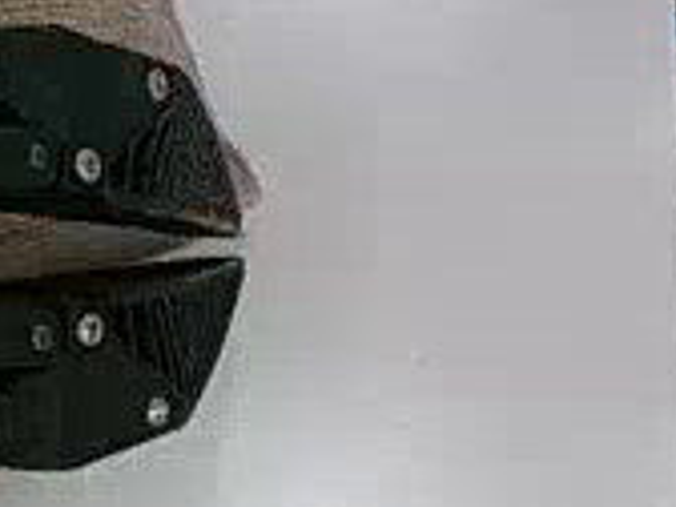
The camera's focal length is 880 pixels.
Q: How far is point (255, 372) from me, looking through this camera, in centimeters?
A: The depth is 24.3 centimeters.
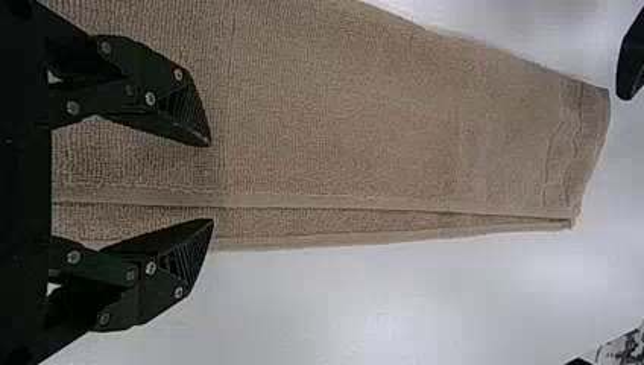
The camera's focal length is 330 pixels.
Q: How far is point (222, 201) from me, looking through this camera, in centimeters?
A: The depth is 21.8 centimeters.
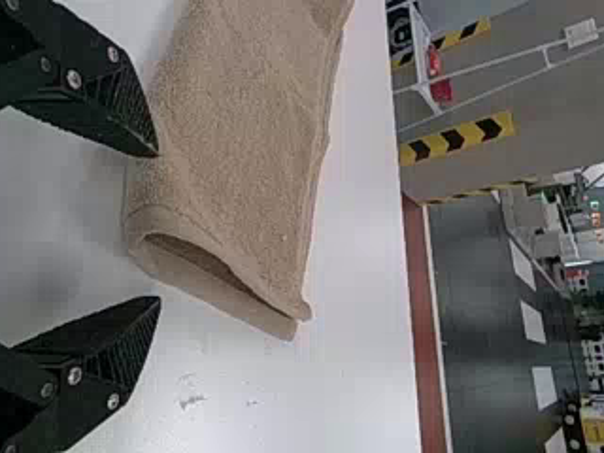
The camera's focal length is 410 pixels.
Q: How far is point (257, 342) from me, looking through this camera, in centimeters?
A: The depth is 29.2 centimeters.
